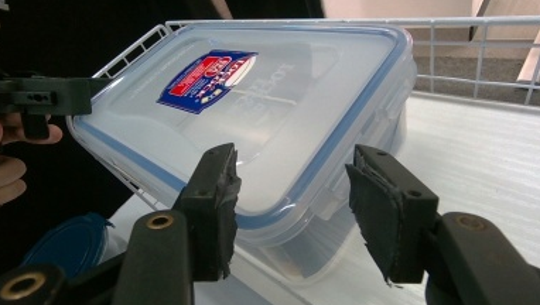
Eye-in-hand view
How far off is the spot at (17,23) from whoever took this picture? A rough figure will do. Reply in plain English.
Approximately 36 inches.

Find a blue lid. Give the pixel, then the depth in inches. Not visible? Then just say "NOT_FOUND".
(67,249), 17 inches

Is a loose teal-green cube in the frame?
no

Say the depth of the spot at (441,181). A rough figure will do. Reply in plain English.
It's 15 inches away.

